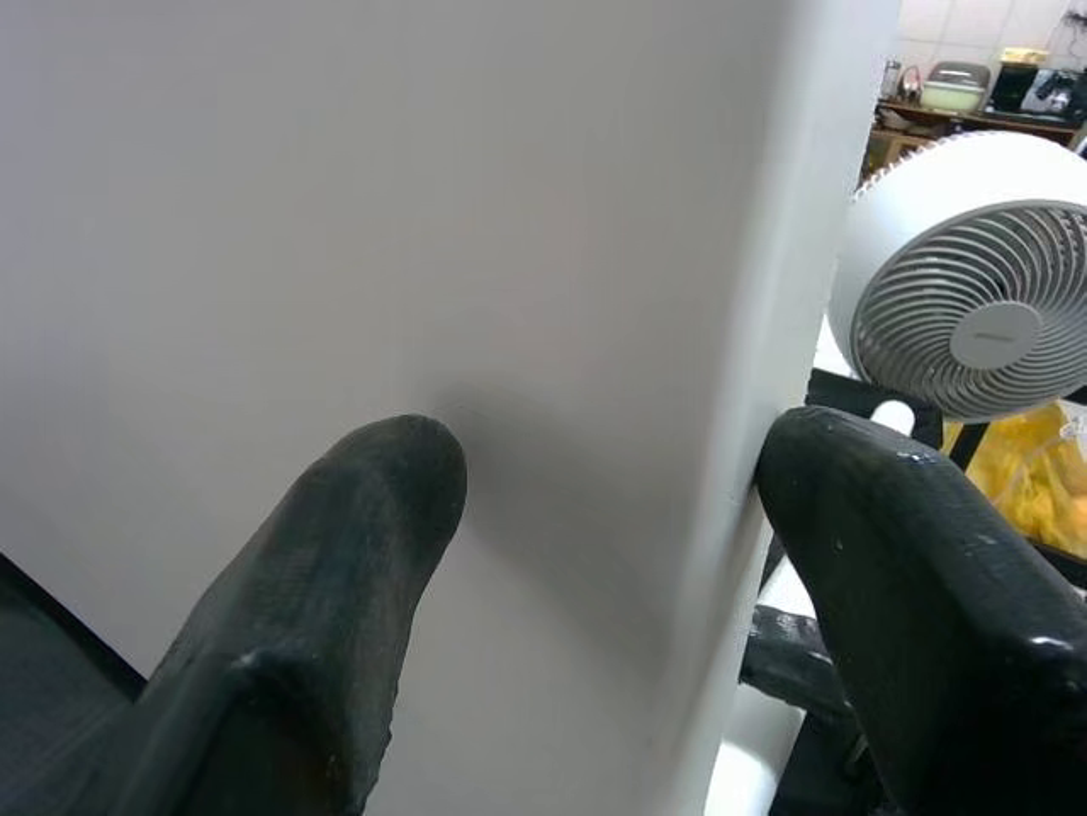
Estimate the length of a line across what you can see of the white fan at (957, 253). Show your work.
Physical span ≈ 24.2 cm
Endpoints: (957, 136), (957, 419)
Span in pixels = 419 − 136 = 283 px
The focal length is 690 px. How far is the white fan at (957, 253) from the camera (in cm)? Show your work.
Depth = focal length × physical span ÷ span in pixels = 690 × 24.2 ÷ 283 = 59.0 cm
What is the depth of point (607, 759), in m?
0.116
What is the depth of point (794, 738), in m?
0.288
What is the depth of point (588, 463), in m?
0.096
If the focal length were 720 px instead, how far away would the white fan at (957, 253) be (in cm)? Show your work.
Depth = focal length × physical span ÷ span in pixels = 720 × 24.2 ÷ 283 = 61.6 cm
